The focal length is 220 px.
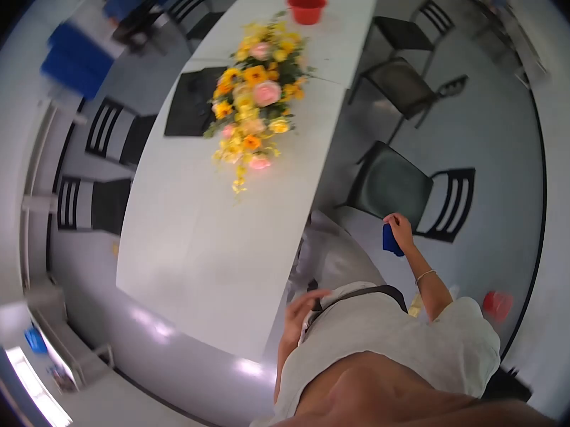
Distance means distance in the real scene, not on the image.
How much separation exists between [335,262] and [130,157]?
4.707 feet

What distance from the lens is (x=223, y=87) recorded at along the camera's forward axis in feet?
2.14

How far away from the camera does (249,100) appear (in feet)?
1.97

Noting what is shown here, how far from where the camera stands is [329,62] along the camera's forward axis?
0.72 metres

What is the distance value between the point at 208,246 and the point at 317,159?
1.679 ft

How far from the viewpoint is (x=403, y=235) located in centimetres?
53.4

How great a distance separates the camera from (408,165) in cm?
101.1

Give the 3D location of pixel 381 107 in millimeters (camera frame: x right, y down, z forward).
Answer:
(793, -884, 1550)

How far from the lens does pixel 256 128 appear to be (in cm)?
63.5

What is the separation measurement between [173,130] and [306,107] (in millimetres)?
536

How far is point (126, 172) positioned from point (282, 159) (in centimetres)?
120.1

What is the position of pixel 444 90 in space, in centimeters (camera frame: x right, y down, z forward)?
(88.8, -70.1, 84.4)

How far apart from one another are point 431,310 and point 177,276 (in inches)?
36.60

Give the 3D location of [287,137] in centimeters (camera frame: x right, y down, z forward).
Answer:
(0.9, -26.5, 73.6)

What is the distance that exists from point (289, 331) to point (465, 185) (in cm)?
92.7

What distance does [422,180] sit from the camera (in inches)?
39.27

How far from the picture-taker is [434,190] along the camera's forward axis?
94.1 cm

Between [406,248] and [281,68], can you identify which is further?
[281,68]

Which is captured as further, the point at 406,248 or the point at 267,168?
the point at 267,168

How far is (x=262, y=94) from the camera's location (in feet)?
1.91
